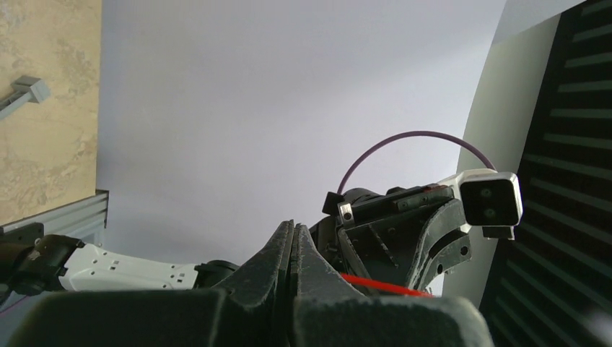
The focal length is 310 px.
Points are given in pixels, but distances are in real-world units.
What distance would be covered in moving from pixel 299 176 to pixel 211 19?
1.427 ft

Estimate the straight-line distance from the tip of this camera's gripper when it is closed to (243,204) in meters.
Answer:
0.68

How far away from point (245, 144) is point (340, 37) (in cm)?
35.1

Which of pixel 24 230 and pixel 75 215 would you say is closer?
pixel 24 230

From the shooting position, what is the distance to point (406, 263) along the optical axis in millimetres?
200

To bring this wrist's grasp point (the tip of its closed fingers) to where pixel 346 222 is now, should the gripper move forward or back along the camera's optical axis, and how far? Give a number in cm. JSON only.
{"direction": "forward", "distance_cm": 10.2}

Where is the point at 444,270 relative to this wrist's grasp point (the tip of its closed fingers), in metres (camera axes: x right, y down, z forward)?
(0.111, 0.048, 0.089)

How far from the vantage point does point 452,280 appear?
2.41 meters

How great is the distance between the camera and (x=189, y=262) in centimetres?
83.0

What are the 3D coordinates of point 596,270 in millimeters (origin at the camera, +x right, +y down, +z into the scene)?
(1539, 504, 1654)

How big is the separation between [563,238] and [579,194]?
283 millimetres

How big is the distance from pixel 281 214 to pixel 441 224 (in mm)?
611

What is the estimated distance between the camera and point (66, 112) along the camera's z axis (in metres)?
0.63

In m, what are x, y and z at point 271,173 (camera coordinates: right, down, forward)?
(-0.101, -0.006, 0.799)

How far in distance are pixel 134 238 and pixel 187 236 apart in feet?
0.46

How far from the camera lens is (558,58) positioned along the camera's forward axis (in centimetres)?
201.2

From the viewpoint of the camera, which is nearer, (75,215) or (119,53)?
(75,215)

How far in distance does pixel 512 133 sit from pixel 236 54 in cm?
211.4

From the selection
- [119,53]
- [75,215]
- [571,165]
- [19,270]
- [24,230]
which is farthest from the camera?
[571,165]

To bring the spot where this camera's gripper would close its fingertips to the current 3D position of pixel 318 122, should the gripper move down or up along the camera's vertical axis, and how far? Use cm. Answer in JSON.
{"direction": "up", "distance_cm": 15.9}

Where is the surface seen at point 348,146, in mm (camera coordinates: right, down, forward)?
(96, -76, 795)

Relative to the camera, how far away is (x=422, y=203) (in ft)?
0.82

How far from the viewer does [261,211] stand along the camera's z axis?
0.81 m

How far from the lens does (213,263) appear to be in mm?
547

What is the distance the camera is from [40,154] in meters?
0.58

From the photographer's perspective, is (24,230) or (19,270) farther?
(24,230)

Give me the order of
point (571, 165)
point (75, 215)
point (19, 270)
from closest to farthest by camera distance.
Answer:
1. point (19, 270)
2. point (75, 215)
3. point (571, 165)
